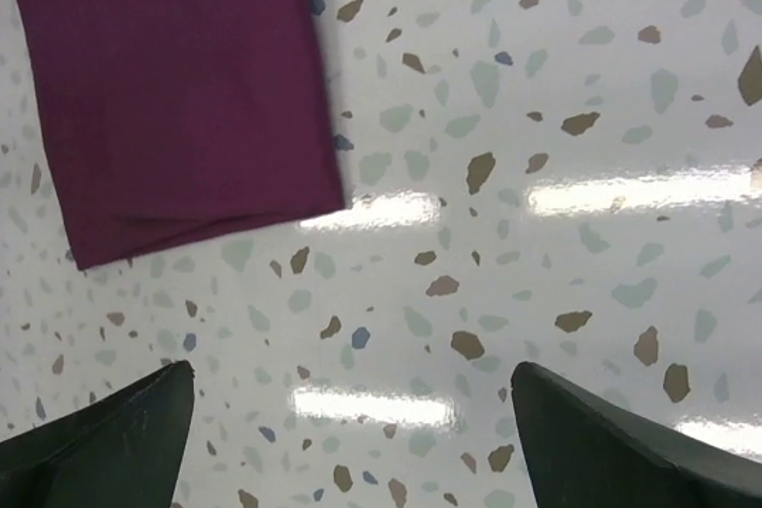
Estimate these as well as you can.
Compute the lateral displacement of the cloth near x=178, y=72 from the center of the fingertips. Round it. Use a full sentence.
The side-to-side move that centers the gripper on the cloth is 12 cm to the left.
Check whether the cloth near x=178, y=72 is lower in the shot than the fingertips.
No.
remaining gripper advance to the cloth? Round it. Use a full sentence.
Ignoring sideways offset, the cloth is ahead of the fingertips along the gripper's axis by 29 cm.
